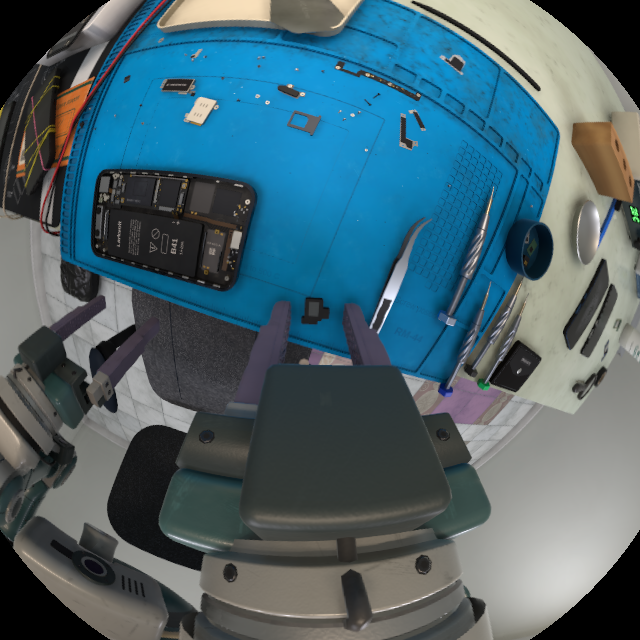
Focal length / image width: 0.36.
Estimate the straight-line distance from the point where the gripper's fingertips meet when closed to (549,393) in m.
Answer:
0.469

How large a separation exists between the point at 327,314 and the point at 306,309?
16 mm

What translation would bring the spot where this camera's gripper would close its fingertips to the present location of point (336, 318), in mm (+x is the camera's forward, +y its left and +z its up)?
(4, -14, -4)

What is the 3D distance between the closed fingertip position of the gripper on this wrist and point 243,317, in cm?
5.6

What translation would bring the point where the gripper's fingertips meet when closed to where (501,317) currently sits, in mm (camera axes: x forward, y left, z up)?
(6, -177, -3)

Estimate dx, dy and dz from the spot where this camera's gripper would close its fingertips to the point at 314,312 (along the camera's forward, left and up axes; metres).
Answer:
(-0.004, 0.002, 0.000)

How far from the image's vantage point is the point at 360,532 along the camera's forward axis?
0.023m

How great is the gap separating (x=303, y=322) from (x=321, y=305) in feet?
0.062

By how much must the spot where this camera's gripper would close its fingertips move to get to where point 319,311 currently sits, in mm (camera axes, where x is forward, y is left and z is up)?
(-4, -2, 1)

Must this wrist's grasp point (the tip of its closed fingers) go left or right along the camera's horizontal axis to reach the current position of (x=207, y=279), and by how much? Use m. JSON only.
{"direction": "left", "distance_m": 0.080}

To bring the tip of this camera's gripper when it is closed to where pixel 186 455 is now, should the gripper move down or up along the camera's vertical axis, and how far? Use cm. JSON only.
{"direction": "down", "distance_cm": 4.0}

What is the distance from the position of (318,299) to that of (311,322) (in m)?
0.019

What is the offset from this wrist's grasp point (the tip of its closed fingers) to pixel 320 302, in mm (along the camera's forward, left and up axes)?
(-7, -2, 7)

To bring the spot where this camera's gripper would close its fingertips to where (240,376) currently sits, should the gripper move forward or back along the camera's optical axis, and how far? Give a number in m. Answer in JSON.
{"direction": "forward", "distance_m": 0.387}

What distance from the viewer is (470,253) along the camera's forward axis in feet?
0.467

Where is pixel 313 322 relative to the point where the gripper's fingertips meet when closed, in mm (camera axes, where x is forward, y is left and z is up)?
(0, 3, -7)

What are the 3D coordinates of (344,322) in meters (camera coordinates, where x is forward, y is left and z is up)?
(0.159, -0.017, -0.002)

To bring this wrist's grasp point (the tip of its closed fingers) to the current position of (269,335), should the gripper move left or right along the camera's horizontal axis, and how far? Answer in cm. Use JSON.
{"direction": "left", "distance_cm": 2.5}

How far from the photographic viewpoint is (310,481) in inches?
1.04

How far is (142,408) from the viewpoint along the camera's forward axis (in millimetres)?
1335
